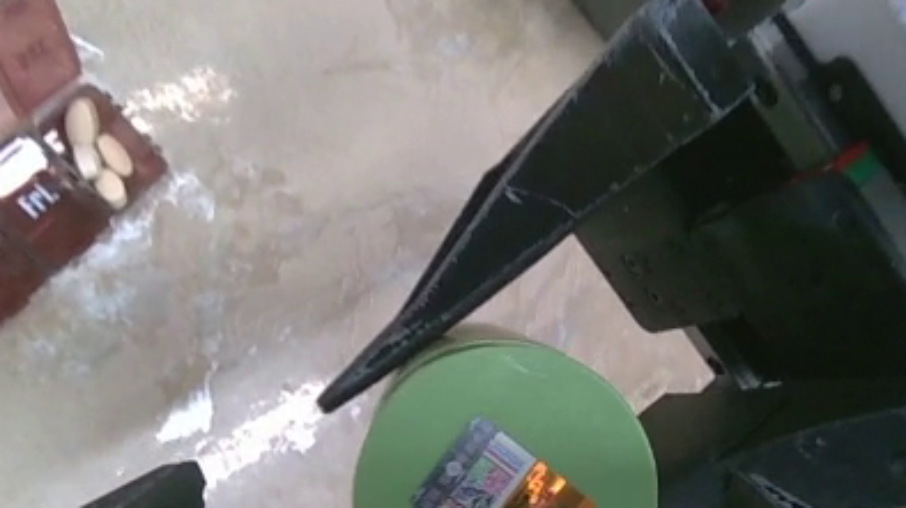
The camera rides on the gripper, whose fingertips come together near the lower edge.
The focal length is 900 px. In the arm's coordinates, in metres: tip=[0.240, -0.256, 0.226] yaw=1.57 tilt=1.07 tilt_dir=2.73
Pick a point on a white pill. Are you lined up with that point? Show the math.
White pill: pixel (111, 189)
Going straight down, the gripper lands at: (457, 483)
Offset right in the image: about -0.012 m
Offset up in the image: about 0.087 m
Image right, in the arm's axes = (cos(yaw), sin(yaw)) = (cos(1.57), sin(1.57)) = (0.001, 1.000)
Image up, in the arm's axes = (-sin(yaw), cos(yaw)) = (-1.000, 0.001)
Move = offset right * image right + offset up * image up = -0.012 * (0.001, 1.000) + 0.087 * (-1.000, 0.001) = (-0.087, -0.012) m
Target = tip + move = (0.240, -0.256) + (-0.087, -0.012) = (0.153, -0.268) m
Length of the move = sqrt((-0.087)^2 + (-0.012)^2) = 0.088 m
Lined up (within 0.02 m)? 0.088 >= 0.02, so no
